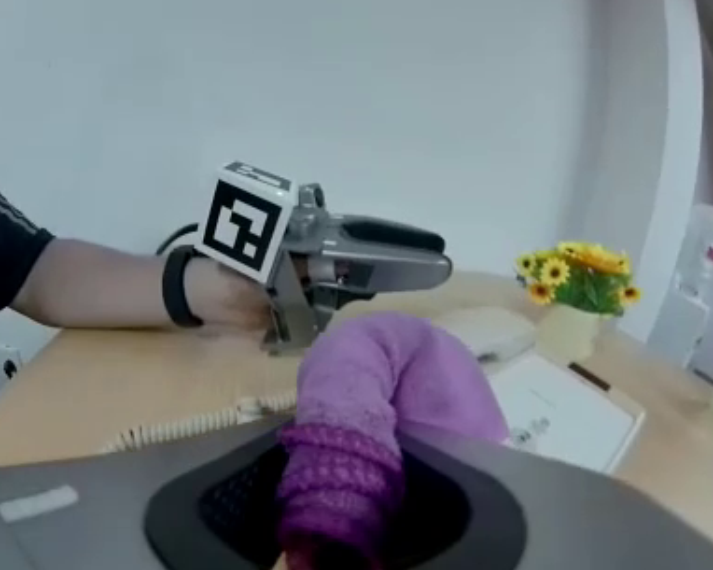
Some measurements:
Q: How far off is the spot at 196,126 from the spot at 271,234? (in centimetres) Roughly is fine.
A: The distance separating the spot at 271,234 and the spot at 196,126 is roughly 54 centimetres.
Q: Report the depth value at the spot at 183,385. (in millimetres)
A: The camera sees the spot at 183,385 at a depth of 207 millimetres.
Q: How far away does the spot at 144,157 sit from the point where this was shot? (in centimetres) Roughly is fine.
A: In camera coordinates, the spot at 144,157 has a depth of 50 centimetres.
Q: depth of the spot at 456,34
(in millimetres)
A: From the lens, the spot at 456,34 is about 575 millimetres away.
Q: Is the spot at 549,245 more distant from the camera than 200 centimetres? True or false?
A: False.
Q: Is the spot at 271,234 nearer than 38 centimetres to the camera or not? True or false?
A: True.
